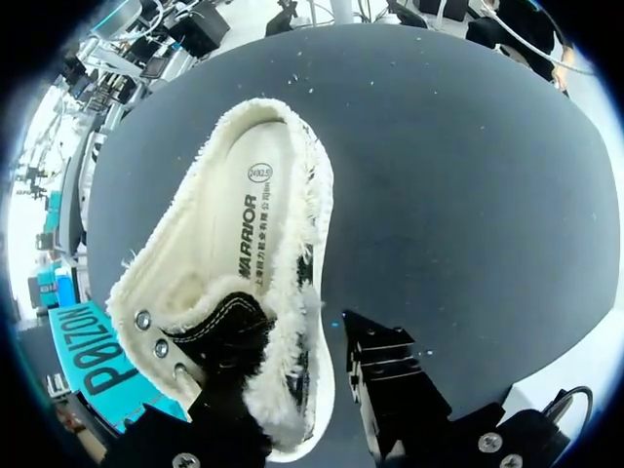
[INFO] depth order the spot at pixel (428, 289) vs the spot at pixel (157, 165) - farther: the spot at pixel (157, 165)
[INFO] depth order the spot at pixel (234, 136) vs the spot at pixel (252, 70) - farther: the spot at pixel (252, 70)
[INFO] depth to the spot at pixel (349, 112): 12.7 centimetres
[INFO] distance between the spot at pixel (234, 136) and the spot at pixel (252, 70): 11.8 centimetres
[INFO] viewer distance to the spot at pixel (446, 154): 11.4 centimetres
